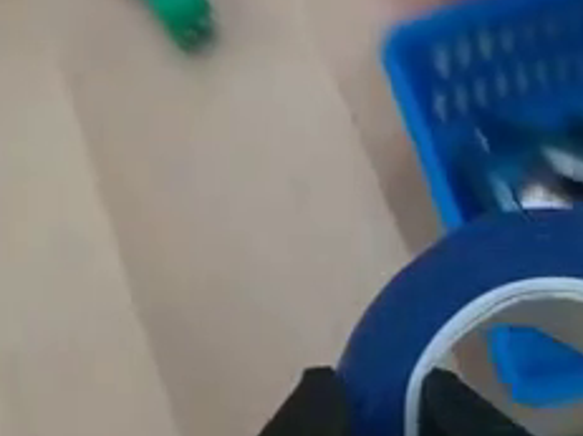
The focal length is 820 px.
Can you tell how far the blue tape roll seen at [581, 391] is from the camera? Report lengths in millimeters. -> Approximately 203 mm.
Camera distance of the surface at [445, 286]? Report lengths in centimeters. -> 10.3 cm or so.
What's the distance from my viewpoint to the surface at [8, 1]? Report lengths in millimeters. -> It's about 322 mm away.
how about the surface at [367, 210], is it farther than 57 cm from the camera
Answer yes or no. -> no
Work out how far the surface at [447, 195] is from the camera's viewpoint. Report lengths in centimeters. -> Its depth is about 21.9 cm.
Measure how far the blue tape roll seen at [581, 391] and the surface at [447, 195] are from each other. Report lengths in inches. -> Just about 2.4 in.
